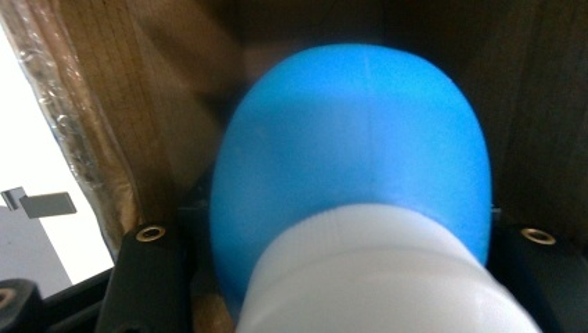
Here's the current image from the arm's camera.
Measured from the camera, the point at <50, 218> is 0.271 meters away.
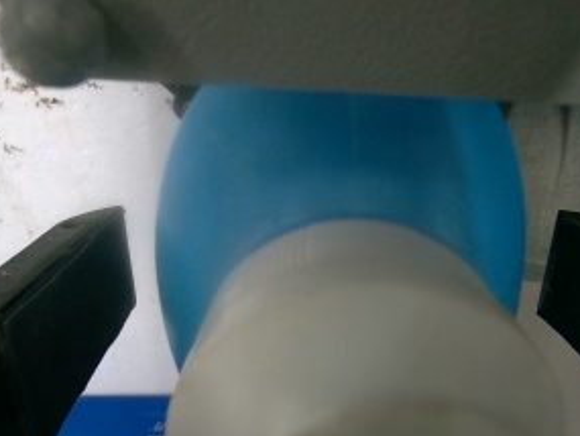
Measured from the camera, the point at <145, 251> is 0.263 meters away.
